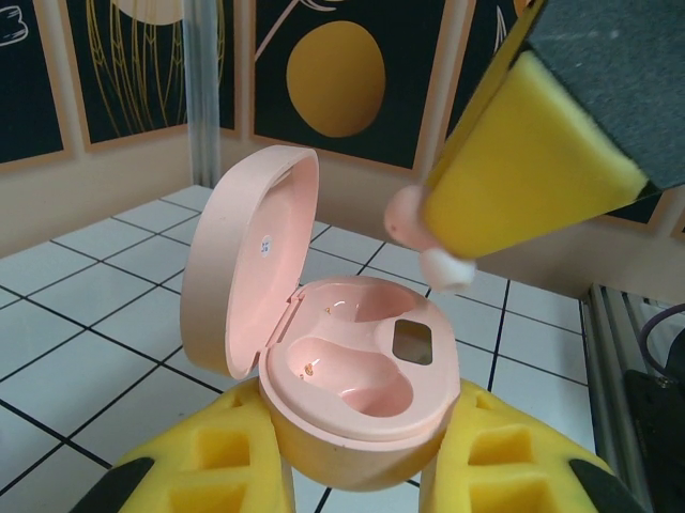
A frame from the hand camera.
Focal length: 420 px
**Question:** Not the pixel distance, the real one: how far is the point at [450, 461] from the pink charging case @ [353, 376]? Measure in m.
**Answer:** 0.027 m or so.

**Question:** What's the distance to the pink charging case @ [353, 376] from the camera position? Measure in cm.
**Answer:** Close to 8.5 cm.

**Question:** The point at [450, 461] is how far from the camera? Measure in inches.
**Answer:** 2.4 in.

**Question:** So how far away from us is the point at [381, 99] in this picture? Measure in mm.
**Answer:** That's 679 mm.

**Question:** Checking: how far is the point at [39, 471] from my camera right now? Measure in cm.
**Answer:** That's 30.6 cm.

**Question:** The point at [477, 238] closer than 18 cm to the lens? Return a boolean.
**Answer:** true

